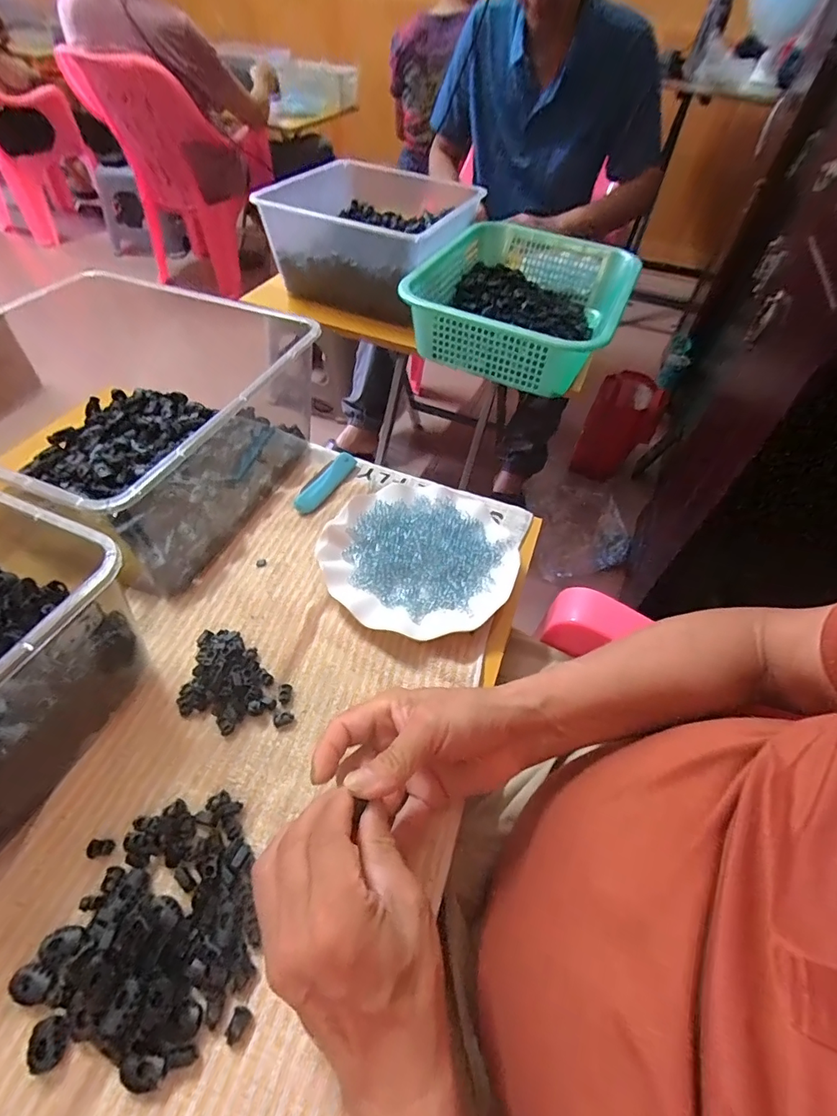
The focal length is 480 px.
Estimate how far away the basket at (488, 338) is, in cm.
78.1
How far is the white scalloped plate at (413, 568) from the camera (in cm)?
47.0
